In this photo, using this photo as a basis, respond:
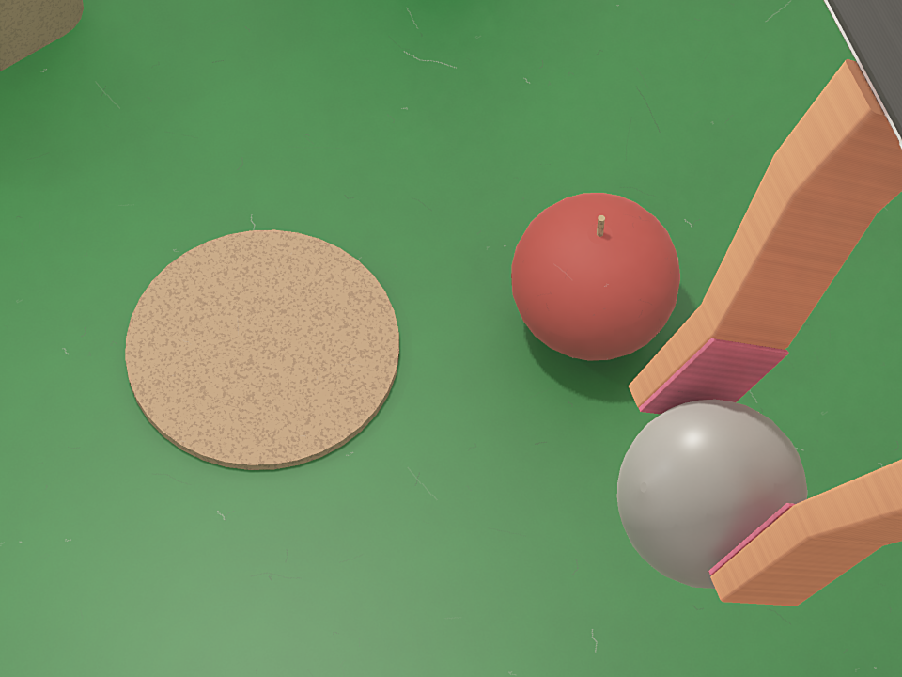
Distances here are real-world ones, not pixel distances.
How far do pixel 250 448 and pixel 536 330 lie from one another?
11.3cm

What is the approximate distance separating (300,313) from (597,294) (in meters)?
0.120

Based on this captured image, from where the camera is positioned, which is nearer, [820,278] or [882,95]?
[882,95]

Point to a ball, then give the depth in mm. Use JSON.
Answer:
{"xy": [704, 485], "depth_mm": 493}

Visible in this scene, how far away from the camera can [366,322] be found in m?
0.916

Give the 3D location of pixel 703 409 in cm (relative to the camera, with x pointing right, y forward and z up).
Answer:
(5.2, 50.5, -1.5)

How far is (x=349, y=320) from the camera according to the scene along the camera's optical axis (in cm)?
91.7

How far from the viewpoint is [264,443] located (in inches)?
35.01

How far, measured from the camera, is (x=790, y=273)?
1.641 feet

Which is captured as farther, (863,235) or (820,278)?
(863,235)

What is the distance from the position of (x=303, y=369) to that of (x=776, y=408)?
0.579 feet

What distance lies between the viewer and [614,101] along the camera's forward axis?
975 mm

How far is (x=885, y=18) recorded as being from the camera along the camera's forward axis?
18.08 inches

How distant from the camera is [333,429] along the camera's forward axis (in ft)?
2.927

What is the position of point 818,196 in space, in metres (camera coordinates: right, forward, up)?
(0.074, 0.489, 0.029)

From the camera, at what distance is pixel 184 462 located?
890 mm

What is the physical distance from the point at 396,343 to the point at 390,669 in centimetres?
13.0

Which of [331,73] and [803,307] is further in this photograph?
[331,73]
